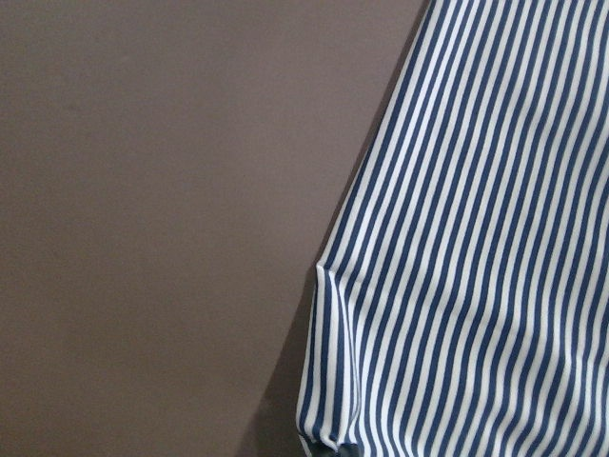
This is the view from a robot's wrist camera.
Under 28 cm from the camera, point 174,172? Yes.
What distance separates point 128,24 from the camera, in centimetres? Around 20.5 cm.
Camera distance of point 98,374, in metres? Around 0.187 m.
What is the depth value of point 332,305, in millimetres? Around 188 mm.
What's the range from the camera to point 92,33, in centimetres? Around 20.3 cm.
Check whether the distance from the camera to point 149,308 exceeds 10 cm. Yes.
